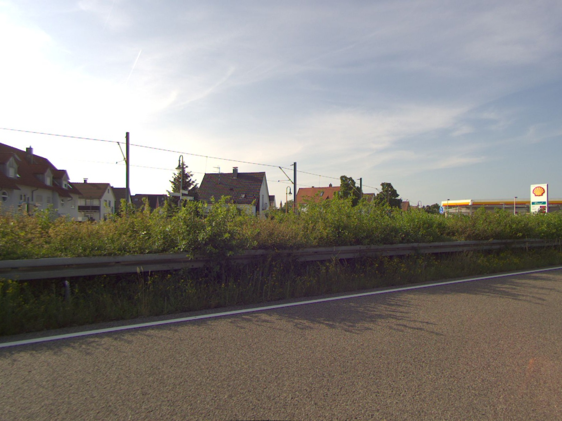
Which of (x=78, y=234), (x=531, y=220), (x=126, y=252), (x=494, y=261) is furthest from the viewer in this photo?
(x=531, y=220)

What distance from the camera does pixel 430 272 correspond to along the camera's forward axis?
8701 millimetres

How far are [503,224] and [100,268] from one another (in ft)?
39.7

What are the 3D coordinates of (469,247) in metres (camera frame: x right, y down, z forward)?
(5.60, 1.06, 10.56)

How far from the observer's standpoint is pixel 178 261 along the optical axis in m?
5.84

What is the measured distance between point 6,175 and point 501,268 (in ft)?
150

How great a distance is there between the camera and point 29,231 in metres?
5.82

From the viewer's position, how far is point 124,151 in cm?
2185

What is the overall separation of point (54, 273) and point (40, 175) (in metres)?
50.7

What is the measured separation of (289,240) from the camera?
7.07 meters

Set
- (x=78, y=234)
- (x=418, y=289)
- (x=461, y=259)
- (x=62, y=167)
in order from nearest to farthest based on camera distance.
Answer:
(x=78, y=234), (x=418, y=289), (x=461, y=259), (x=62, y=167)

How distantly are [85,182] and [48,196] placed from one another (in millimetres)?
24267

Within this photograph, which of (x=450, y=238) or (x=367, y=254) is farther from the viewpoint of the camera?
(x=450, y=238)

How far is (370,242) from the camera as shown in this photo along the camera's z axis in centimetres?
842

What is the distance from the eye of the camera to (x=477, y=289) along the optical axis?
23.0ft

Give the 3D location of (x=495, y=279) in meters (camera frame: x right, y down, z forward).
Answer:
(5.02, 1.56, 8.36)

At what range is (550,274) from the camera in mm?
9233

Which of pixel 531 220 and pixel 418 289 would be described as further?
pixel 531 220

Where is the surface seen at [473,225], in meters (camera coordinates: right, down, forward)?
(6.14, 0.45, 11.35)

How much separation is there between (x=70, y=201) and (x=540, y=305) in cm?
6170

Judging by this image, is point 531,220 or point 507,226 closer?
point 507,226

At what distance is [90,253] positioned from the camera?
521cm

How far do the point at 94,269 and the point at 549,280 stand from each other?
9575 millimetres
